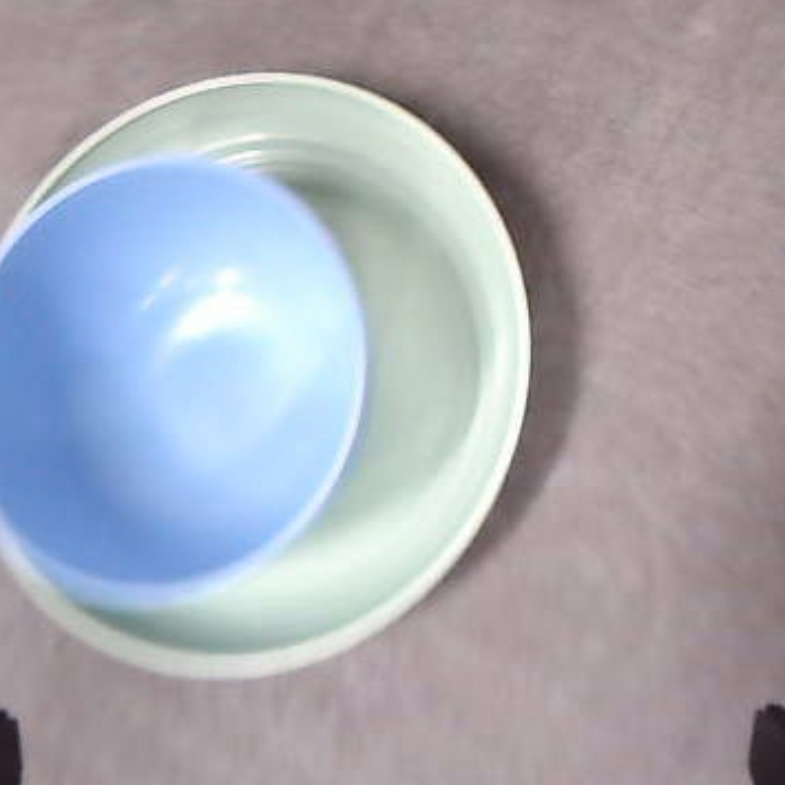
Q: Please say distance from gripper finger tip until the blue bowl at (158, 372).
A: 10 in
Q: What forward advance puts the fingertips level with the green plate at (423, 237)?
A: 9 in
